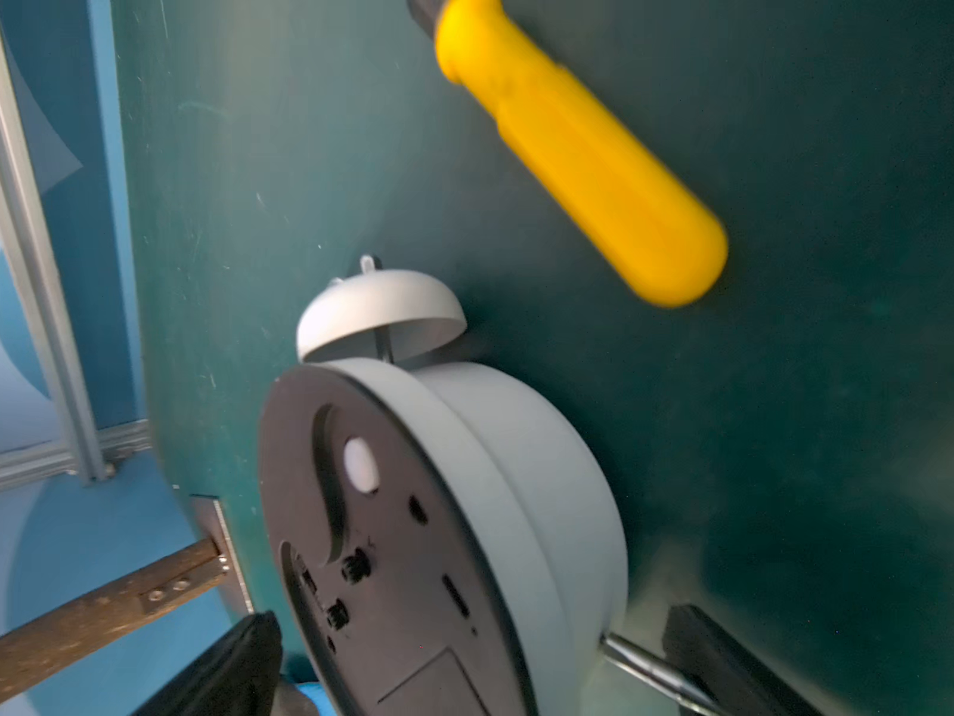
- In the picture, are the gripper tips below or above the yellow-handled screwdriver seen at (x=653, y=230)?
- below
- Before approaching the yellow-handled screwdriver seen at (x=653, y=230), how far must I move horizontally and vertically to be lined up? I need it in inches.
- 1.3 inches to the right, then 3.1 inches up
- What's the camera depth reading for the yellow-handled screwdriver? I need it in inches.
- 2.9 inches
